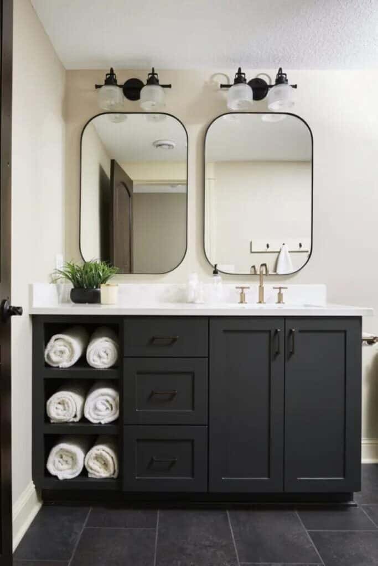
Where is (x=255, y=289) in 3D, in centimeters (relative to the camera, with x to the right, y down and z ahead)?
(39, 4, 228)

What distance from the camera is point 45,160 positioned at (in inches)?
76.2

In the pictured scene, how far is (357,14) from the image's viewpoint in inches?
71.2

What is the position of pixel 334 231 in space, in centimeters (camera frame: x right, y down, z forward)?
(85, -30, 231)

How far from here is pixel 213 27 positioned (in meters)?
1.91

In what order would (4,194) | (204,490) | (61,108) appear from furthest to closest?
(61,108) → (204,490) → (4,194)

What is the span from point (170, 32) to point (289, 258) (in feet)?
4.38

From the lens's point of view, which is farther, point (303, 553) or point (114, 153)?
point (114, 153)

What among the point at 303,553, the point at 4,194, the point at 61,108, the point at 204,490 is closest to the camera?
the point at 4,194

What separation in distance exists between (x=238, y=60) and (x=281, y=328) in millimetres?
1508

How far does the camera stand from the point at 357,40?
6.54 feet

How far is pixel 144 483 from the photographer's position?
1.74 m

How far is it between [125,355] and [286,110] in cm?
166

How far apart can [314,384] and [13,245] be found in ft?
4.63

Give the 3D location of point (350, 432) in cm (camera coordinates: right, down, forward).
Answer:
(72, 67, 176)

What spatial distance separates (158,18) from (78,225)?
3.69ft

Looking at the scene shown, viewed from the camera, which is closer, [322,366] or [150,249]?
[322,366]

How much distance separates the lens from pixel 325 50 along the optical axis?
208 centimetres

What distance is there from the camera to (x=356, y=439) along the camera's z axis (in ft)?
5.74

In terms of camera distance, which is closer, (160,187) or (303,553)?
(303,553)

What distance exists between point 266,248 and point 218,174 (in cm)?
51

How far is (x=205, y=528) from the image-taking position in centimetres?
162

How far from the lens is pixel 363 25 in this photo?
1.88 metres
